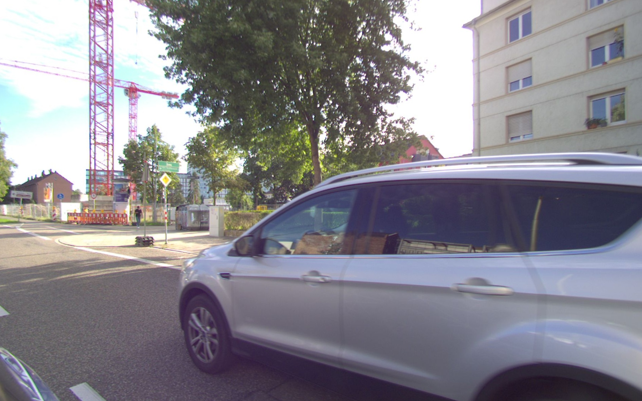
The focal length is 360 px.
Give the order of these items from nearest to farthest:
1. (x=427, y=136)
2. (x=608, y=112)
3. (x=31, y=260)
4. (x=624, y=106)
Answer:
(x=31, y=260) → (x=427, y=136) → (x=608, y=112) → (x=624, y=106)

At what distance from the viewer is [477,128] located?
2413cm

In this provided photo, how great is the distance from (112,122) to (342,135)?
38.6m

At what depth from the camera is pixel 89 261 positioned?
30.1 feet

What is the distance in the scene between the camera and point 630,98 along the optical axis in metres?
17.1

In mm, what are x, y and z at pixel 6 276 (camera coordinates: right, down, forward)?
(-6785, 1582, 7477)

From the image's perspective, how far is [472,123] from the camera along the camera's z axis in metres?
24.5

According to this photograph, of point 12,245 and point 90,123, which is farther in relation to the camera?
point 90,123

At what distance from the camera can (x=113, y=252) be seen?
11.3 metres

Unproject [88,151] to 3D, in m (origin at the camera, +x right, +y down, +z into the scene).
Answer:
(-26.82, -5.54, 40.27)

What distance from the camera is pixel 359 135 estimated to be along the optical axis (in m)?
11.2

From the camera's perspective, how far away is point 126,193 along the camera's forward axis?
110 feet

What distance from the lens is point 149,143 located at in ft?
113

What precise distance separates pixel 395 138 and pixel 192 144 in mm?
19488

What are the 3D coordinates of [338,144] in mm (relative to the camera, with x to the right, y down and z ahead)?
(639, -1998, 13120)

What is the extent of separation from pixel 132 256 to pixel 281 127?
18.9 ft

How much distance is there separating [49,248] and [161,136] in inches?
989

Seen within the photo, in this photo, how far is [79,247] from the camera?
1286 centimetres

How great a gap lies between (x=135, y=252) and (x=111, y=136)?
3554 cm

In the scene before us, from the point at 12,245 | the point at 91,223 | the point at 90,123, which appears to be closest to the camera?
the point at 12,245

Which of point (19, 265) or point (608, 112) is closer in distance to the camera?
point (19, 265)

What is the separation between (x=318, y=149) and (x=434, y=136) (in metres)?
4.03

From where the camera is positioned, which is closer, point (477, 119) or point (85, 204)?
point (477, 119)
